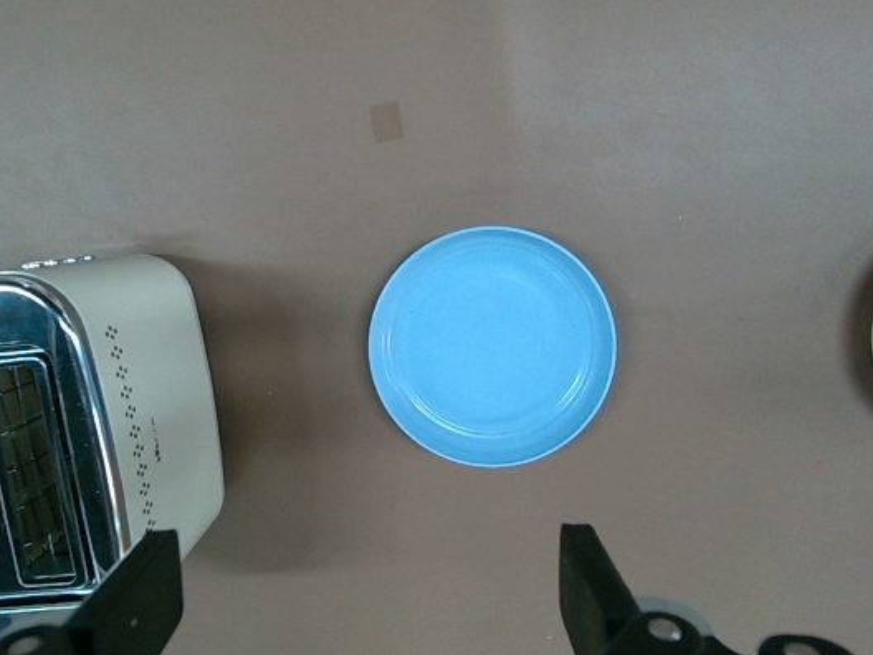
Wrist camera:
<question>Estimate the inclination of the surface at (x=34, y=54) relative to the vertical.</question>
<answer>around 90 deg</answer>
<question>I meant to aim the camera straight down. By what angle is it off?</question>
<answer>around 11 deg</answer>
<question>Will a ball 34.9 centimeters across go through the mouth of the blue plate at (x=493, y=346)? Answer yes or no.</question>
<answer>no</answer>
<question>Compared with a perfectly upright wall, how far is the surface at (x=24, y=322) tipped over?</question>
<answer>around 90 deg</answer>
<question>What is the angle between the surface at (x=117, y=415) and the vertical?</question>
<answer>around 3 deg</answer>
